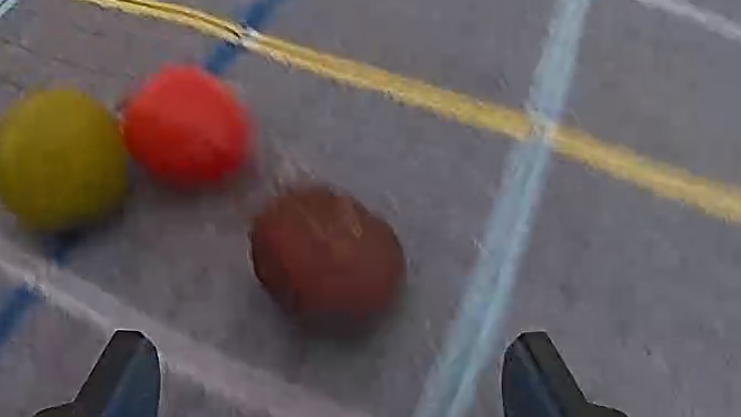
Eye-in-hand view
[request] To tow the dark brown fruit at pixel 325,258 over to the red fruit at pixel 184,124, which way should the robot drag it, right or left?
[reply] left
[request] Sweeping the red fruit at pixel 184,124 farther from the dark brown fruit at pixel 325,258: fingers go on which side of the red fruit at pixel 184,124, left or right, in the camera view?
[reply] right
